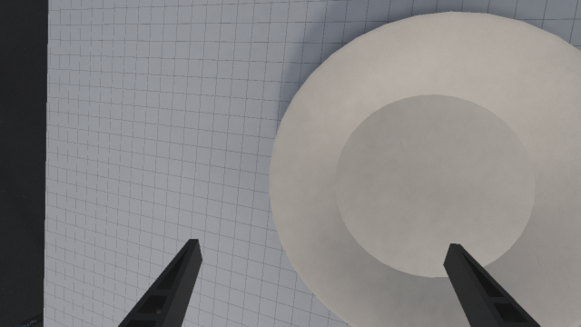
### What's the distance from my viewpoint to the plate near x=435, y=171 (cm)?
20.9

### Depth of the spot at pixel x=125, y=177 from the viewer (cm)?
30.9

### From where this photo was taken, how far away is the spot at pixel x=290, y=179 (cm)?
23.3

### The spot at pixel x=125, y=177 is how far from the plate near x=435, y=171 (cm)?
26.8

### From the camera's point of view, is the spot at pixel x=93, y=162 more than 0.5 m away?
No.

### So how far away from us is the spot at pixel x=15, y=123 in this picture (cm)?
144.5

